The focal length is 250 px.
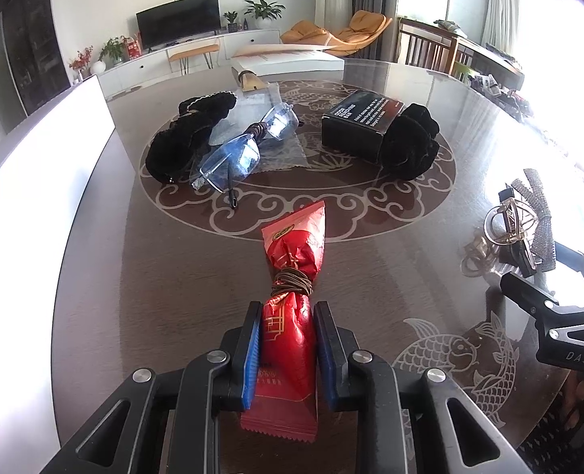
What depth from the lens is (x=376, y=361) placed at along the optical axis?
7.1 centimetres

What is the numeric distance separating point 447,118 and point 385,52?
242.2 centimetres

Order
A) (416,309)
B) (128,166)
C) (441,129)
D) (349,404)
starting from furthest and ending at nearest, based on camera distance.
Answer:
1. (441,129)
2. (128,166)
3. (416,309)
4. (349,404)

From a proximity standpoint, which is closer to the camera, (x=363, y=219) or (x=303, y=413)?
(x=303, y=413)

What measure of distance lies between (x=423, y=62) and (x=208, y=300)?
2529 mm

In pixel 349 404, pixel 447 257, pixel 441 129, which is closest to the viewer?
pixel 349 404

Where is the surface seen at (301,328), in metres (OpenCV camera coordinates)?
(0.004, 0.038, 0.097)

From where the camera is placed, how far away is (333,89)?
335 millimetres

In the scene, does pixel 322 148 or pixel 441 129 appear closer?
pixel 322 148

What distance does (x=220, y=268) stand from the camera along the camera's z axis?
14.6 cm

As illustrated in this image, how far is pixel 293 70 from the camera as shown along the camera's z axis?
39.3 centimetres

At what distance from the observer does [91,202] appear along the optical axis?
0.19 metres

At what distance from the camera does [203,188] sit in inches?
7.46

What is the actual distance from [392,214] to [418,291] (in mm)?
63

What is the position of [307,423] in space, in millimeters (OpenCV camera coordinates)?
(7, 72, 76)

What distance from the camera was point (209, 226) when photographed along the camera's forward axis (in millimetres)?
166

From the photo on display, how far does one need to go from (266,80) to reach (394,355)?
1.400ft

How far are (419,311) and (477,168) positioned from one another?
0.22 m

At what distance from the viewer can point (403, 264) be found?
149mm

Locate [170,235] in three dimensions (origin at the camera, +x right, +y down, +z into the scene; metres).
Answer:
(-0.086, -0.001, 0.161)

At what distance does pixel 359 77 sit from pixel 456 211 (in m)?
0.35

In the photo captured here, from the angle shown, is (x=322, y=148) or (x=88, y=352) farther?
(x=322, y=148)

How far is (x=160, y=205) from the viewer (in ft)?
0.59
